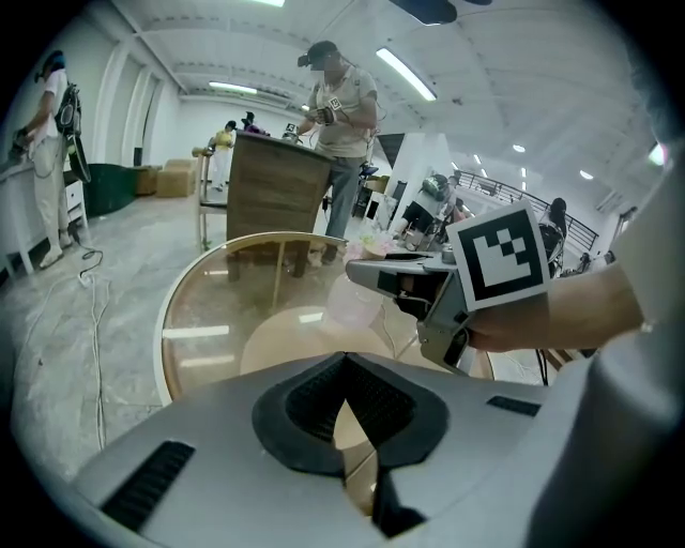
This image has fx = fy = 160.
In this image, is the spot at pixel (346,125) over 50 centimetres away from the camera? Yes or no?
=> yes
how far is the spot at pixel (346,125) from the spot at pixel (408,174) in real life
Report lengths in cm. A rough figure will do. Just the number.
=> 340
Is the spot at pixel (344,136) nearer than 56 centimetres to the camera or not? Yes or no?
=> no
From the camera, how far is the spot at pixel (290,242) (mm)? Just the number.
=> 466
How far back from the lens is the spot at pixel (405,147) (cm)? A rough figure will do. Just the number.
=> 340
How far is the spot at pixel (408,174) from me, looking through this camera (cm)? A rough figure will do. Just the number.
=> 349
